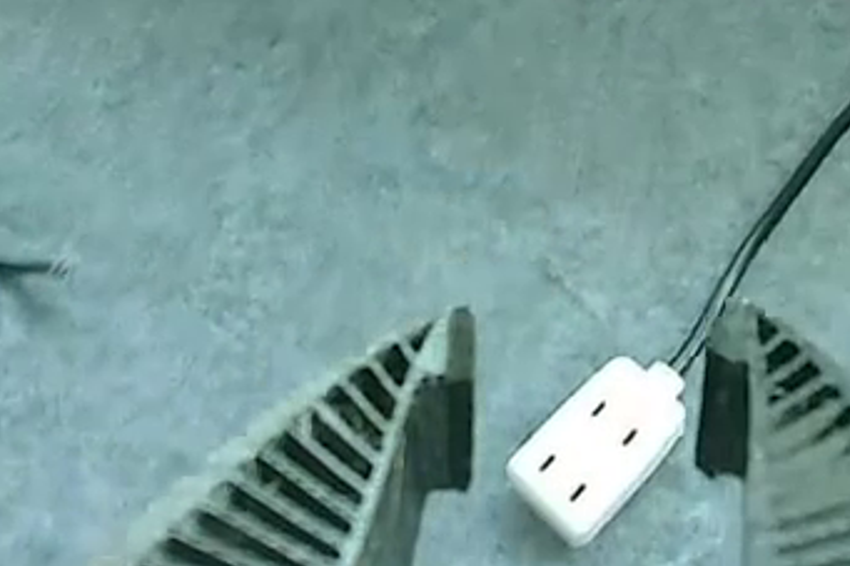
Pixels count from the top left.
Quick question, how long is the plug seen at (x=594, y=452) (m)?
0.058 m

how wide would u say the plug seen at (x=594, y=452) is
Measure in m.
0.033 m

